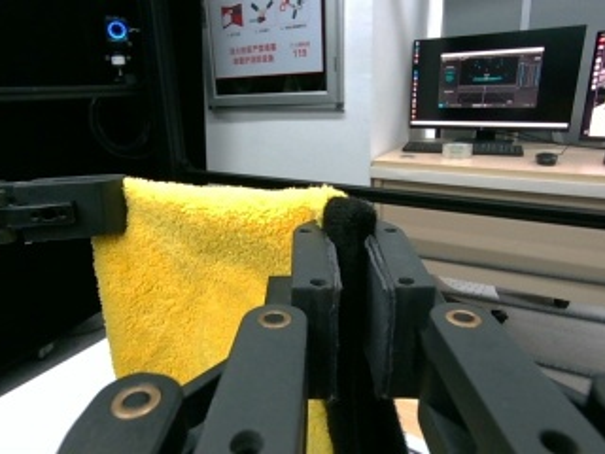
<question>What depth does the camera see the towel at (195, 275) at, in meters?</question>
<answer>~0.16m</answer>
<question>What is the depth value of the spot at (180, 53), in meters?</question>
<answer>~1.45m</answer>
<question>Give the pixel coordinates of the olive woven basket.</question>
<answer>not visible</answer>
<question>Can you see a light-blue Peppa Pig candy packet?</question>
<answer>nope</answer>
